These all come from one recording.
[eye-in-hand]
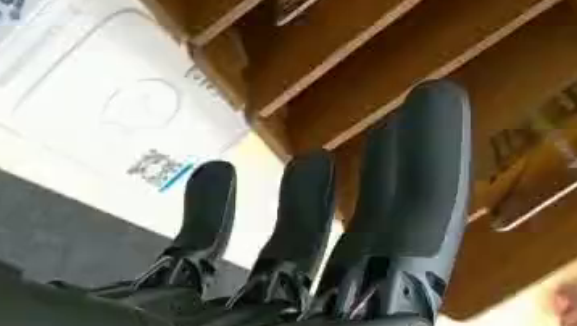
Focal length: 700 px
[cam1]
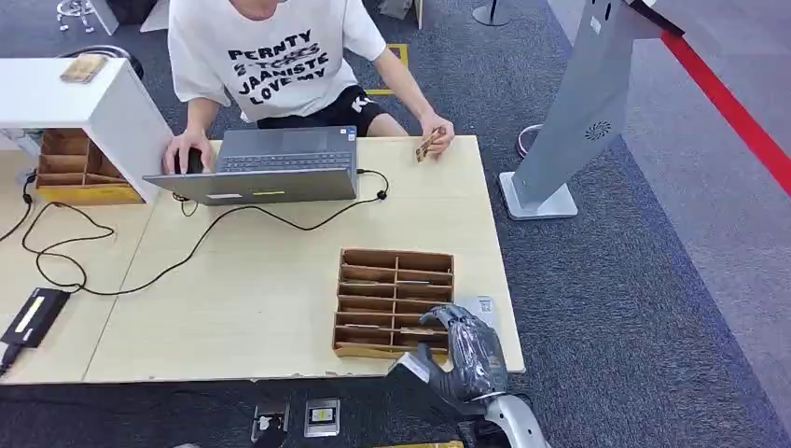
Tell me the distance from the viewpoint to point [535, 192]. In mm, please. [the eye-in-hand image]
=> 194 mm
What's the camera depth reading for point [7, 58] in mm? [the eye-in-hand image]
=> 248 mm
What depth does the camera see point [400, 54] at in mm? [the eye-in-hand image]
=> 220 mm
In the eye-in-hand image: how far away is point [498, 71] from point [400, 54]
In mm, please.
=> 33 mm
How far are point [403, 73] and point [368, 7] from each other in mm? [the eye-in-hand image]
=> 24 mm
